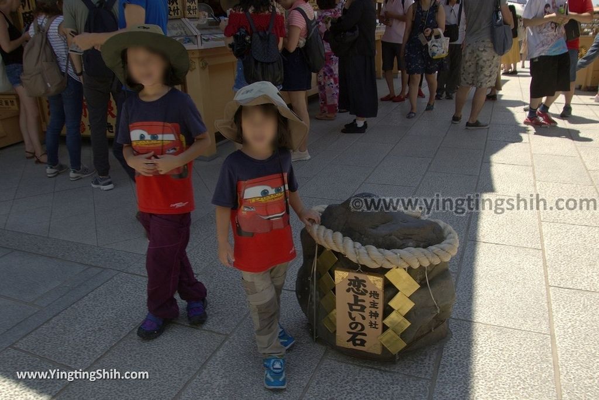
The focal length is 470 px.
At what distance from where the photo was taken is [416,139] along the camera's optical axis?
5.85m

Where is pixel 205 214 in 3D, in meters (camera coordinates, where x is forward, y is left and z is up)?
(3.93, 0.78, -0.12)

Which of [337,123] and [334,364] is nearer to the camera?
[334,364]

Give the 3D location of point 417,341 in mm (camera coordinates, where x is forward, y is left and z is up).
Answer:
(2195, -549, -654)

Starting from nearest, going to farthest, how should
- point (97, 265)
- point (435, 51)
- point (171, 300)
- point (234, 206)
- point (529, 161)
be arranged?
point (234, 206) < point (171, 300) < point (97, 265) < point (529, 161) < point (435, 51)

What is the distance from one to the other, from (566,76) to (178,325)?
18.6 feet

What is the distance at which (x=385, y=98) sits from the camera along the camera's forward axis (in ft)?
26.8

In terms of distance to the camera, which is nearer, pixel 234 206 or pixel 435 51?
pixel 234 206

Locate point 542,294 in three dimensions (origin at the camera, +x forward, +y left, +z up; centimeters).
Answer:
(271, -139, -54)

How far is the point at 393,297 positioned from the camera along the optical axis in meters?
2.07

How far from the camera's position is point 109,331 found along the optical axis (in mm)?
2510

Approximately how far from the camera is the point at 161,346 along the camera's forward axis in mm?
2393

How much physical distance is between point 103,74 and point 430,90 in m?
4.91

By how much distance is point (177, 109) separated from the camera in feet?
7.53

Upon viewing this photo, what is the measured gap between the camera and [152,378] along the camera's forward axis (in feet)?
7.14

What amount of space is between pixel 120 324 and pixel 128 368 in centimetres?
39

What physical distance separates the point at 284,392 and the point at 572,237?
2.45 m

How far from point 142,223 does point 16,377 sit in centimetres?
90

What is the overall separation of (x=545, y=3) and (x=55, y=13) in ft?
17.8

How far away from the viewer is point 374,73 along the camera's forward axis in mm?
6008

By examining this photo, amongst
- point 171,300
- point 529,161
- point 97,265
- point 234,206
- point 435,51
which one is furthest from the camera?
point 435,51

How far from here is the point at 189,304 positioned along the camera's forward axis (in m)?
2.61

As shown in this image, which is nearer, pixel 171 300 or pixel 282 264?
pixel 282 264
